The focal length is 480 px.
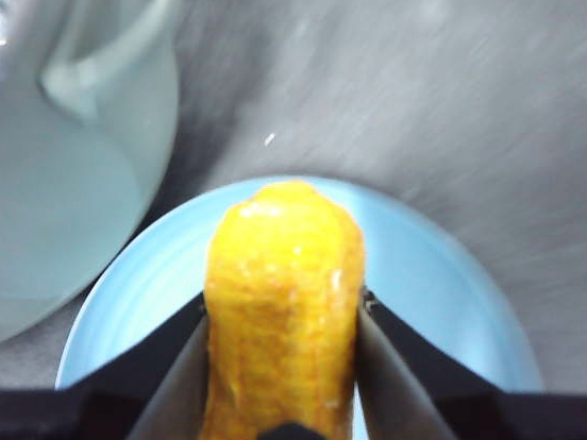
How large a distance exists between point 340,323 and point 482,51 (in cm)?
21.8

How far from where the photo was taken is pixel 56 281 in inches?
7.90

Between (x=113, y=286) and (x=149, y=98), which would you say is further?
(x=113, y=286)

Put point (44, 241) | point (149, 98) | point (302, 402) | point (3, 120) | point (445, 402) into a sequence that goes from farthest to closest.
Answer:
1. point (149, 98)
2. point (44, 241)
3. point (3, 120)
4. point (302, 402)
5. point (445, 402)

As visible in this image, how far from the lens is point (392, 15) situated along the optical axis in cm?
27.7

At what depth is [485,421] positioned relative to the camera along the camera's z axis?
2.50 inches

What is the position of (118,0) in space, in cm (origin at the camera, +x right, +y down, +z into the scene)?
(-6.1, -7.6, 16.4)

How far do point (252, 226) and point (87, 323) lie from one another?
0.505 ft

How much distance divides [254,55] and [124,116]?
11.6 cm

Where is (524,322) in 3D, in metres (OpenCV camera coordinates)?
(0.105, 0.047, 0.223)

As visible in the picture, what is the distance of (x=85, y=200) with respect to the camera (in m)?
0.186

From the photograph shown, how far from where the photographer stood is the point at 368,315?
0.113 metres

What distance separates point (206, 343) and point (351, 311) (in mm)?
34

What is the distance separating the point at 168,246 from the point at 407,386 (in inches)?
6.60

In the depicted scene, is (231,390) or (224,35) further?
(224,35)

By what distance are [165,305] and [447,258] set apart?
135 millimetres

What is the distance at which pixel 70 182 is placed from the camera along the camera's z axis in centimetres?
17.4

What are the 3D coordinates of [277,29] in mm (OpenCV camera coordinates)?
(-10, -114, 283)

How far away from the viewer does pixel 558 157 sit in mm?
242

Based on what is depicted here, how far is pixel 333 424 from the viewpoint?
0.333 feet

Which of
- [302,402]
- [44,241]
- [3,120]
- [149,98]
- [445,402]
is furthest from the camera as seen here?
[149,98]

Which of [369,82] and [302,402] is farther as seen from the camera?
[369,82]

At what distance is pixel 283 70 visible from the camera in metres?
0.274
